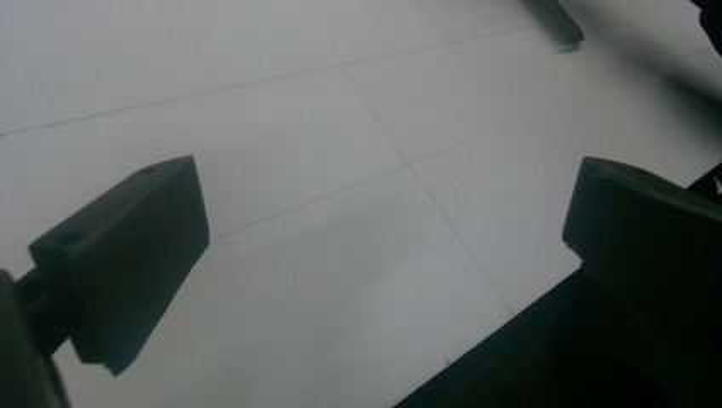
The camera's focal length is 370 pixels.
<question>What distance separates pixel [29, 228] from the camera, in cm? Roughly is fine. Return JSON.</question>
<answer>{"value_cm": 16}</answer>
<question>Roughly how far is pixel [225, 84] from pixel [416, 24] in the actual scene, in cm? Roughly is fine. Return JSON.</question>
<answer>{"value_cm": 18}</answer>
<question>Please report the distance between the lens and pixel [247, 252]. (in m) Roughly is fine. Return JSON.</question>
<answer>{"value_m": 0.18}</answer>
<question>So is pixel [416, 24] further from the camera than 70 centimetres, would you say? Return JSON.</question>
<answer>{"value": false}</answer>
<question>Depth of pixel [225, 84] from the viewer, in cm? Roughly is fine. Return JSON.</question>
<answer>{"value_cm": 23}</answer>
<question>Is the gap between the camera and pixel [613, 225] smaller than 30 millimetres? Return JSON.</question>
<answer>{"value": false}</answer>
